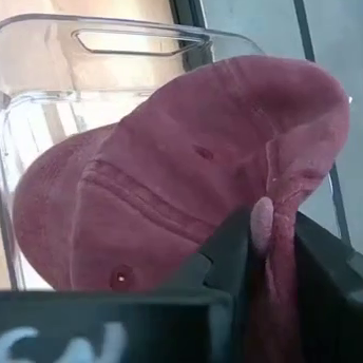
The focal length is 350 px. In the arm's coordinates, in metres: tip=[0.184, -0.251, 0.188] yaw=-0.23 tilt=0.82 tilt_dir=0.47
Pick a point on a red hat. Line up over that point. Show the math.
Red hat: pixel (177, 194)
Going straight down, the gripper lands at: (81, 223)
Offset right in the picture ≈ -0.016 m, ignoring height (the point only appears right of the landing spot because of the viewpoint)
Offset up in the picture ≈ 0.013 m
Picture right, in the arm's axes = (cos(yaw), sin(yaw)) = (cos(-0.23), sin(-0.23)) = (0.974, -0.228)
Picture up, in the arm's axes = (-sin(yaw), cos(yaw)) = (0.228, 0.974)
Move = offset right × picture right + offset up × picture up = -0.016 × (0.974, -0.228) + 0.013 × (0.228, 0.974) = (-0.013, 0.016) m
Goal = tip + move = (0.184, -0.251) + (-0.013, 0.016) = (0.171, -0.235) m
Length of the move = √((-0.013)² + 0.016²) = 0.021 m
Lined up before moving (within 0.02 m)? 0.021 ≥ 0.02, so no
